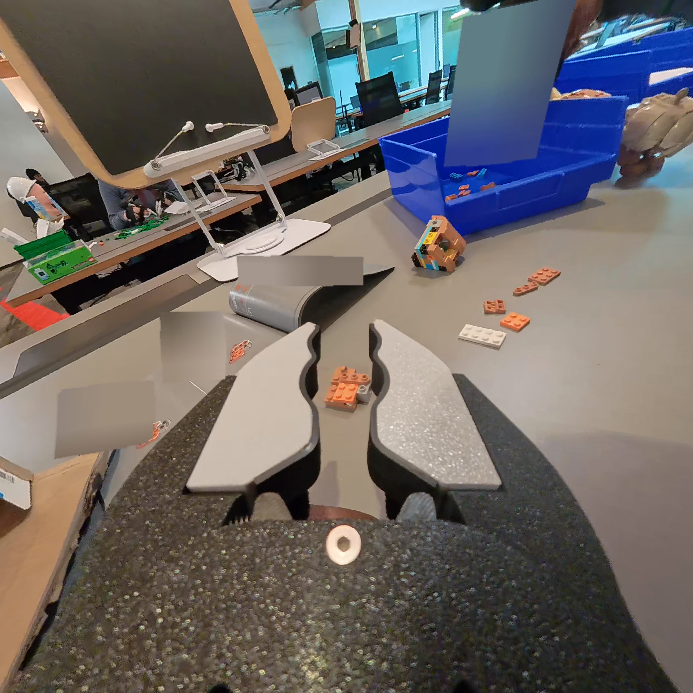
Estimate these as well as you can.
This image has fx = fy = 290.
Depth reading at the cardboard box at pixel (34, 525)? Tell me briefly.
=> 7.8 inches or so.
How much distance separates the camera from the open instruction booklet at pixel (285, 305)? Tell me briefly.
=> Roughly 11.0 inches from the viewpoint.
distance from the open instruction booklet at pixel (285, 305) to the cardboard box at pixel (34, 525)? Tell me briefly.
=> Approximately 9.4 inches.
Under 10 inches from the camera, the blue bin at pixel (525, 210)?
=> No.
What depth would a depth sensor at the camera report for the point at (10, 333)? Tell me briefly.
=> Somewhere near 116.4 inches.
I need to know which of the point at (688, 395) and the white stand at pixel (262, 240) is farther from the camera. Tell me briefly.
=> The farther one is the white stand at pixel (262, 240).
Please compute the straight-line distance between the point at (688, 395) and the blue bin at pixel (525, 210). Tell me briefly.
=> 11.3 inches or so.
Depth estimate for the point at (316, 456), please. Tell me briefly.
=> The point at (316, 456) sits about 2.9 inches away.
